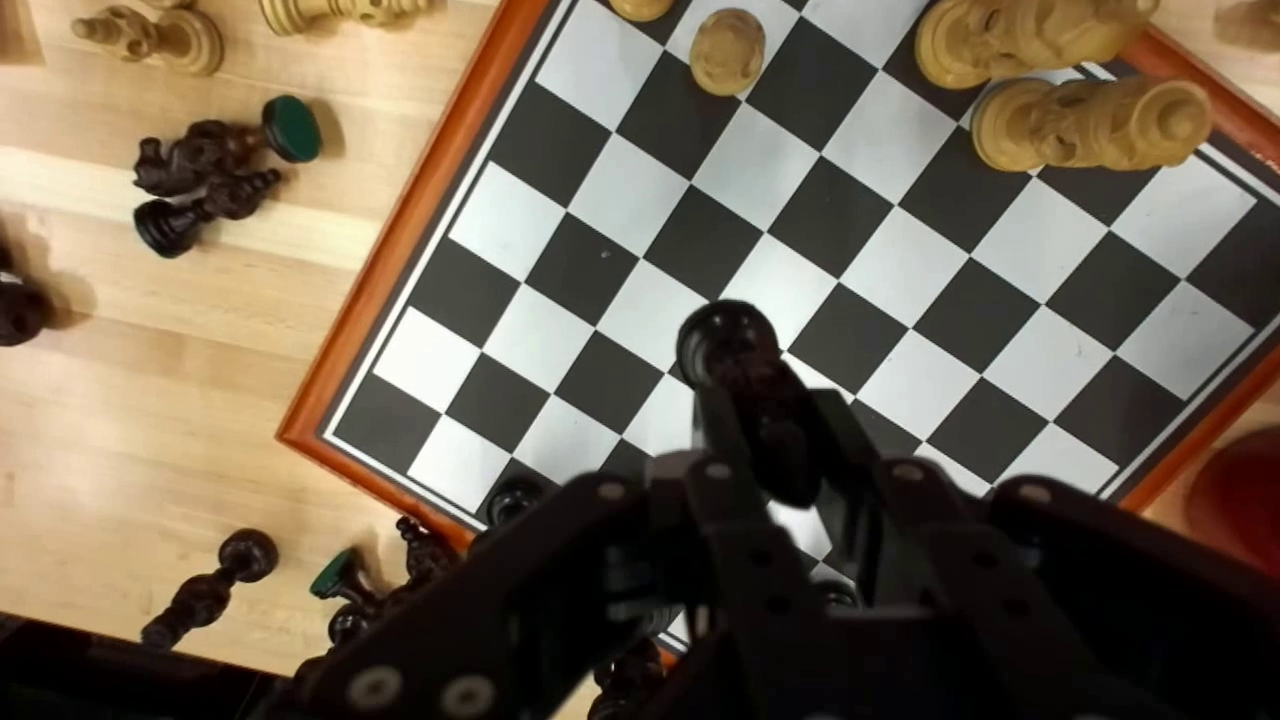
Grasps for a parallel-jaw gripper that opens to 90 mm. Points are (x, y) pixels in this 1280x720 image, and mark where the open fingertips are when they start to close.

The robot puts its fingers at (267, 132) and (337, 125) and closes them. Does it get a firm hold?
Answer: Yes

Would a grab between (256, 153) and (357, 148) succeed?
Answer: Yes

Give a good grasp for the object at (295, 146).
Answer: [[286, 67], [313, 187]]

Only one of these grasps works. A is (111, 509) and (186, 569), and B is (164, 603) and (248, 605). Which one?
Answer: B

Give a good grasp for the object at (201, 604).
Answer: [[169, 566], [238, 627]]

